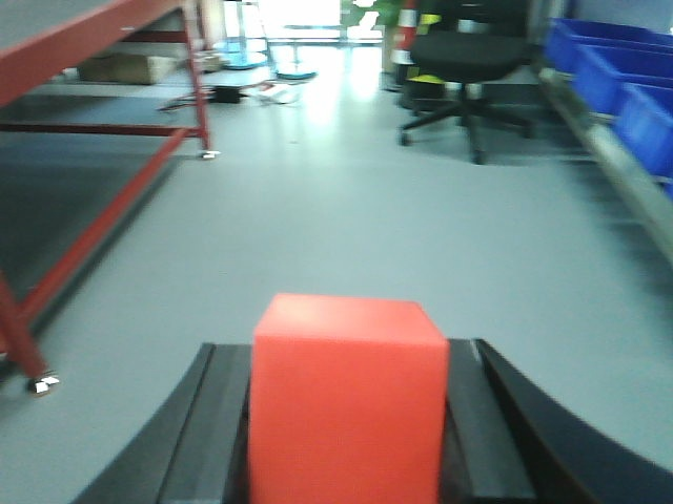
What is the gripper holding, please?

A red-orange block.

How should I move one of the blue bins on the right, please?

Please hold it with both hands and keep it level so that anything inside stays put.

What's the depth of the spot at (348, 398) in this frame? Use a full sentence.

In camera coordinates, the spot at (348, 398) has a depth of 0.08 m.

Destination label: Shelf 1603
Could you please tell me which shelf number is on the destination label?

Shelf 1603.

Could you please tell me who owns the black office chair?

I'm sorry, but the photo can't tell me who owns the chair.

